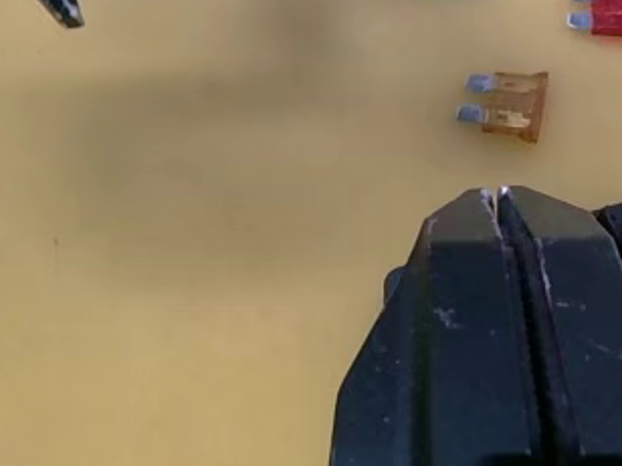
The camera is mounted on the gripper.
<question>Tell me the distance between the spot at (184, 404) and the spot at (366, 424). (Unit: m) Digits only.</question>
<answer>0.08</answer>
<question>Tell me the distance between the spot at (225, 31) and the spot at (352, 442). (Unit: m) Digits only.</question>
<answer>0.14</answer>
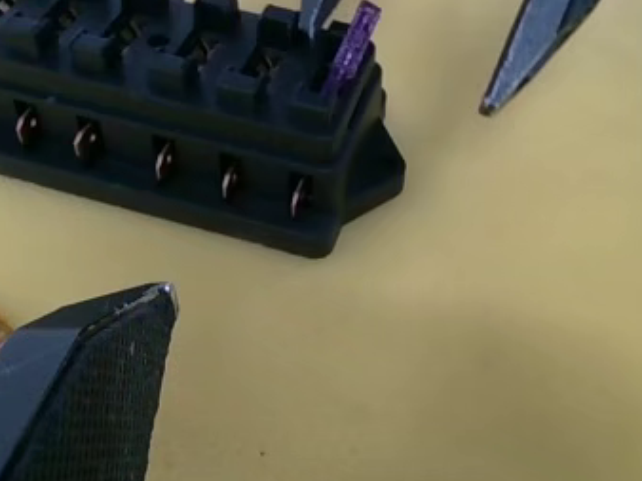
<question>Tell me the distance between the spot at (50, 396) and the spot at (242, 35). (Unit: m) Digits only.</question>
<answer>0.12</answer>
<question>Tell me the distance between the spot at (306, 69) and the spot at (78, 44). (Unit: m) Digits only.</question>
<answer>0.05</answer>
